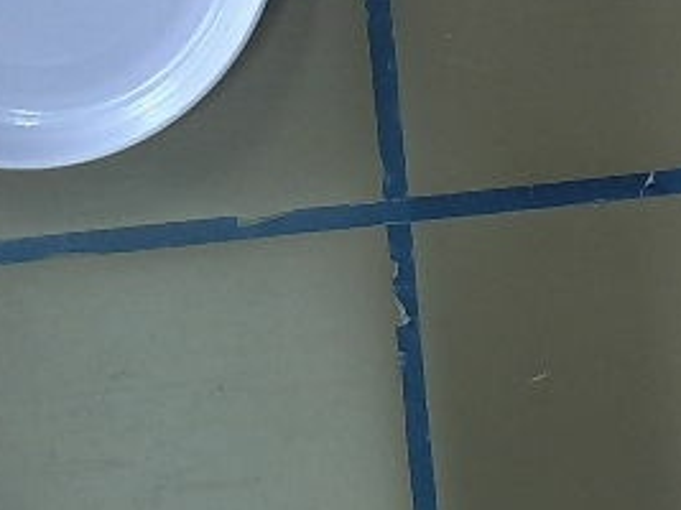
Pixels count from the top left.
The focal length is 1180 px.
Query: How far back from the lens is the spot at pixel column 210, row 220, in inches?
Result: It's roughly 19.0 inches from the lens.
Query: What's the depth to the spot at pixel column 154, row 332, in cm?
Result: The depth is 48.6 centimeters.
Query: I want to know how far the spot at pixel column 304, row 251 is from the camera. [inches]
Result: That's 19.0 inches.
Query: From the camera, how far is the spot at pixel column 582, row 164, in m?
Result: The spot at pixel column 582, row 164 sits about 0.476 meters away.
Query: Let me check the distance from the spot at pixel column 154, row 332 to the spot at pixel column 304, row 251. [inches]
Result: 2.8 inches or so.
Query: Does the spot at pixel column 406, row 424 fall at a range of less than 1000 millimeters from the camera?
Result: yep
